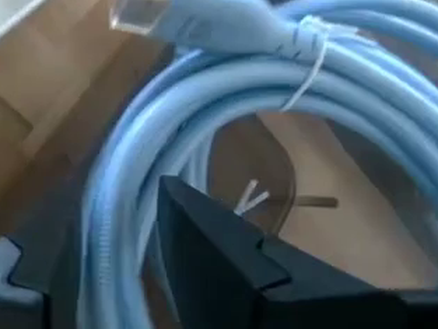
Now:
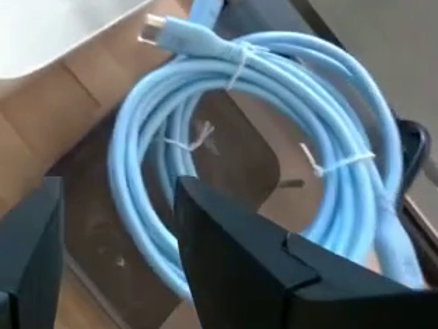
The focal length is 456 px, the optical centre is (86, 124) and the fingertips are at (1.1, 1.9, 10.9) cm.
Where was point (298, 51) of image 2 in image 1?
[387, 23]
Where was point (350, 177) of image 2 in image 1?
out of view
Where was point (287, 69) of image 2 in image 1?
[388, 66]
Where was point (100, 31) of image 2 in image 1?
[27, 13]
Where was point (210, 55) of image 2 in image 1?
[256, 50]
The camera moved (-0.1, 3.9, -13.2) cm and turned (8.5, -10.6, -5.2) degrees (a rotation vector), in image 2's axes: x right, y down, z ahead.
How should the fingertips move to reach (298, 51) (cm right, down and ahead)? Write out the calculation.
Match in image 1: (387, 23)
Lens distortion: small
Corrected for the turn = (387, 23) rotated by (-8.5, 10.6, 5.2) degrees = (525, 117)
Parallax in x = 525 − 298 = 227 px
Pixels from centre = 525 − 86 = 439 px
Depth = (focal length × move right − pixels from centre × move ahead) / parallax = (456 × (-0.1) − 439 × (-13.2)) / 227 = (-45.6 − (-5794.8)) / 227 = 5749.2 / 227 = 25.3 cm
Right of the camera = (x − centre x) × depth / focal length = (298 − 86) × 25.3 / 456 = 11.8 cm
Down from the camera = (y − centre y) × depth / focal length = (51 − 124) × 25.3 / 456 = -4.1 cm
Offset = (right, down, depth) − fingertips = (11.8, -4.1, 25.3) − (1.1, 1.9, 10.9) = (10.7, -6.0, 14.4) cm
Between the fingers? no
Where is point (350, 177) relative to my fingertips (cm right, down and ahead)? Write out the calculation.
Match in image 1: out of view, so can't triangulate
Depth by eye ≈ 22.2 cm
Right of the camera = (x − centre x) × depth / focal length = (350 − 86) × 22.2 / 456 = 12.9 cm
Down from the camera = (y − centre y) × depth / focal length = (177 − 124) × 22.2 / 456 = 2.6 cm
Offset = (right, down, depth) − fingertips = (12.9, 2.6, 22.2) − (1.1, 1.9, 10.9) = (11.8, 0.7, 11.3) cm
Between the fingers? no
